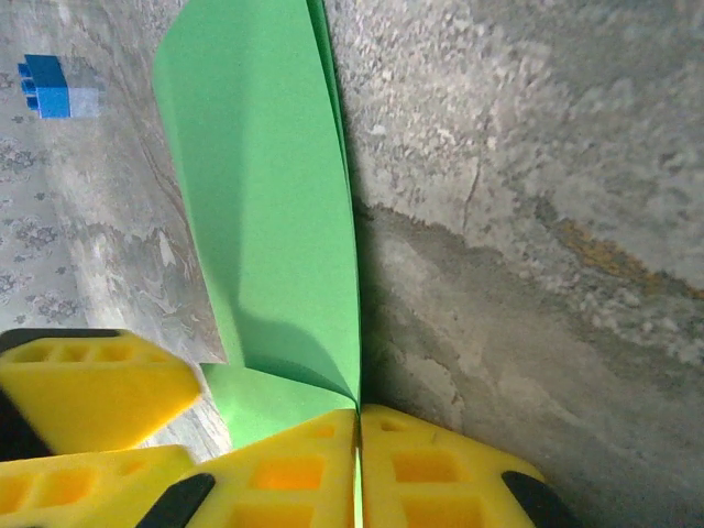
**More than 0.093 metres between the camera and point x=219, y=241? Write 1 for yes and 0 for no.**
1

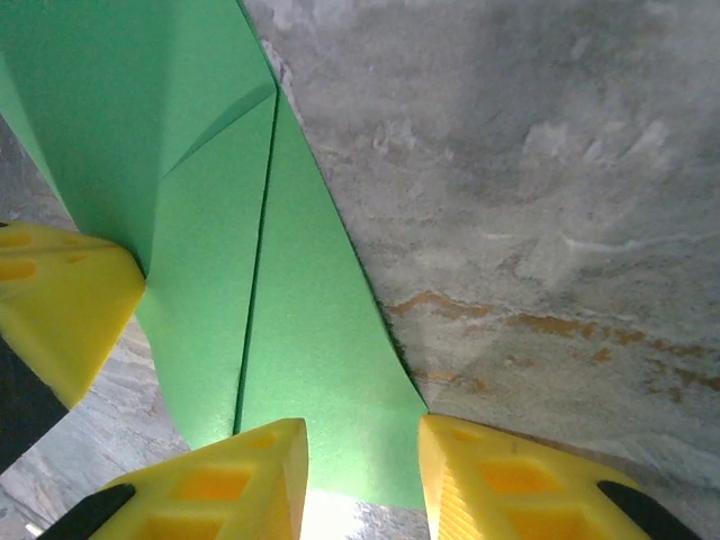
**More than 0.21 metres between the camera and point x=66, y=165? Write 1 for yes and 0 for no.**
0

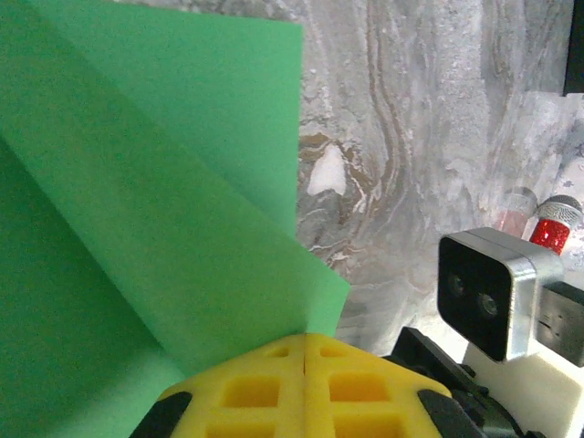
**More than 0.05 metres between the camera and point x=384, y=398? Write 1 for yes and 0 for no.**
1

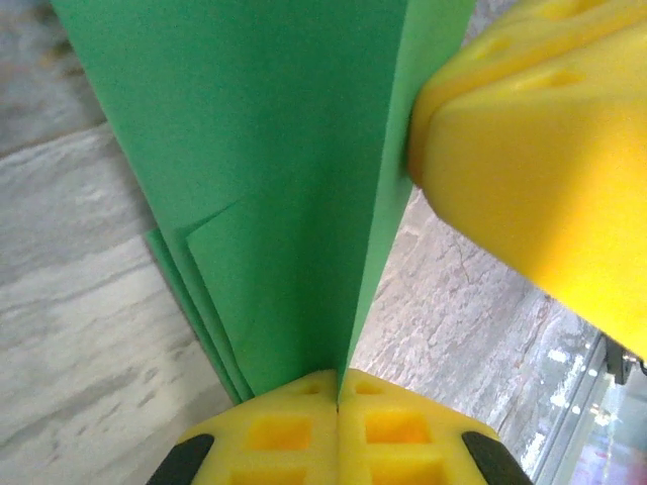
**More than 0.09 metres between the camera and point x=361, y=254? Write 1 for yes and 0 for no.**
0

